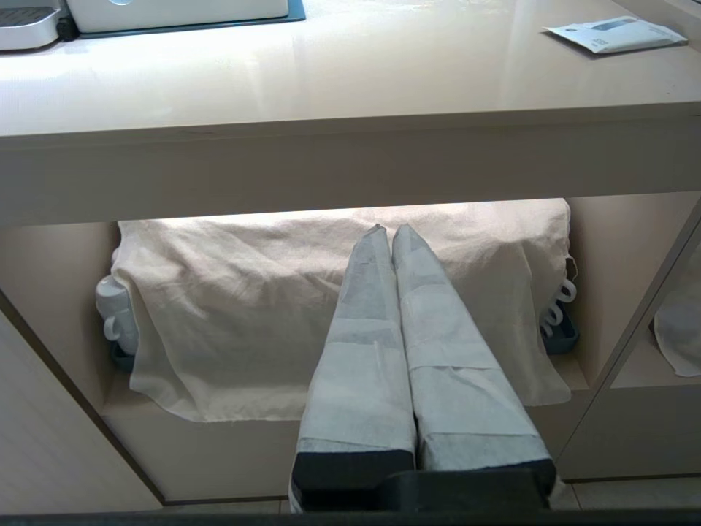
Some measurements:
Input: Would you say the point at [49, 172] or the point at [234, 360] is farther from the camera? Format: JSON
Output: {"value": "point at [234, 360]"}
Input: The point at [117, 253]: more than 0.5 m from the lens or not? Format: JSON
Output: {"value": true}
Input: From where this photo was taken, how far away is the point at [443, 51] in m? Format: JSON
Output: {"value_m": 0.536}
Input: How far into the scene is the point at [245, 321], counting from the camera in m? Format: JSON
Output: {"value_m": 0.766}
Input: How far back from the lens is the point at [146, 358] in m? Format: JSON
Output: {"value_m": 0.770}
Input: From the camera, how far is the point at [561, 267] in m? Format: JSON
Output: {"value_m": 0.740}
